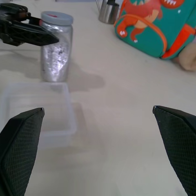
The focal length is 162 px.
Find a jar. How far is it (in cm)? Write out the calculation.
Location: (56, 52)
Edge pixels: (55, 82), (57, 12)
Size in the image = √((57 - 55)² + (82 - 12)²) = 70 px
Physical size ≈ 12.9 cm
Distance from the camera = focal length × physical size / size in the image = 162 × 12.9 / 70 = 29.9 cm
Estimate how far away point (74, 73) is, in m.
0.375
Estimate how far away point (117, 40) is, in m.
0.559
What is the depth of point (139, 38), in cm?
50.7
